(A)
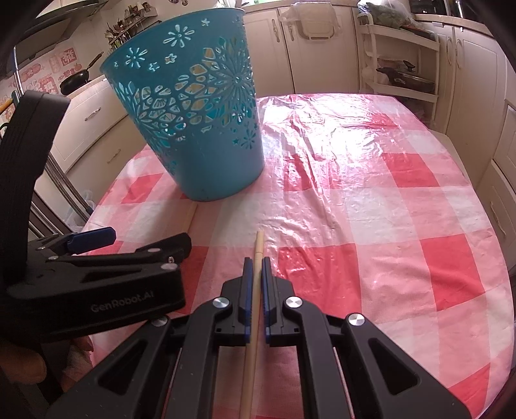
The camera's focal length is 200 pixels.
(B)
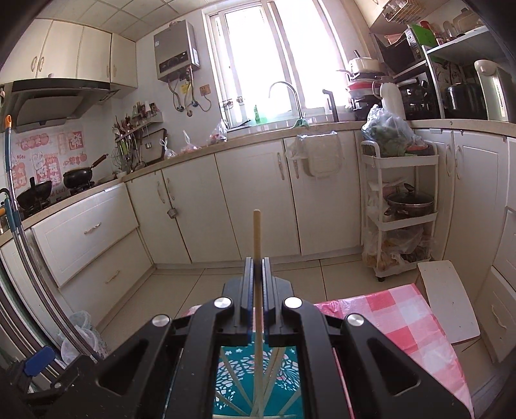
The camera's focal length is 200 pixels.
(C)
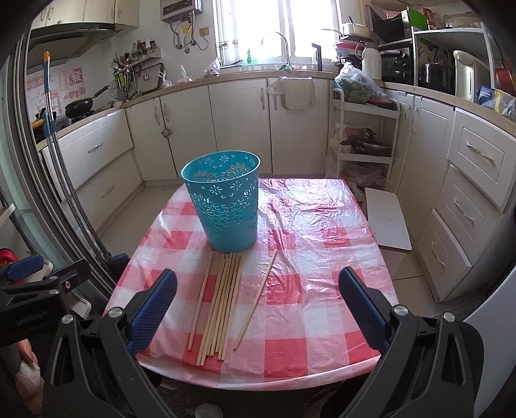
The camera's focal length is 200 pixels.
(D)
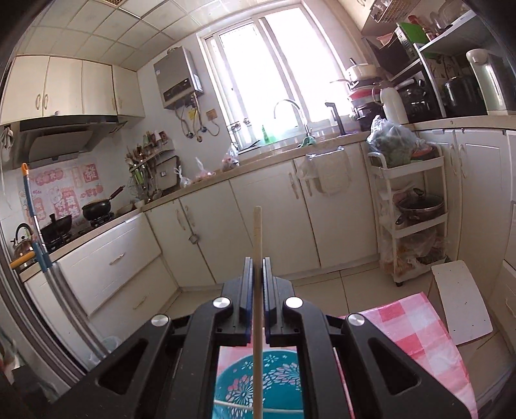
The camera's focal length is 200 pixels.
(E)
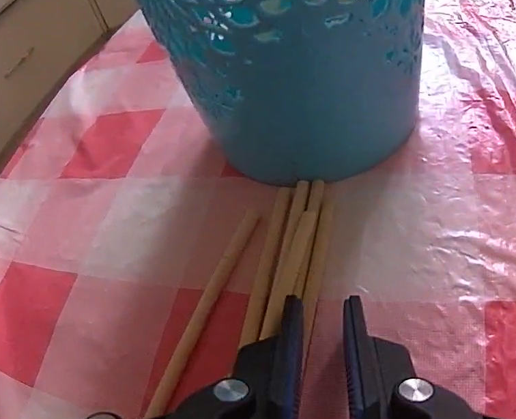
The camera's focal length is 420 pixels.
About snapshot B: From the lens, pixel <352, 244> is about 107.5 cm away.
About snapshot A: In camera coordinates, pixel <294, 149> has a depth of 21.4 cm.
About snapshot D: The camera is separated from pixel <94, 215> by 109.0 cm.
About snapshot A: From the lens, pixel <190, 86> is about 10.2 cm away.
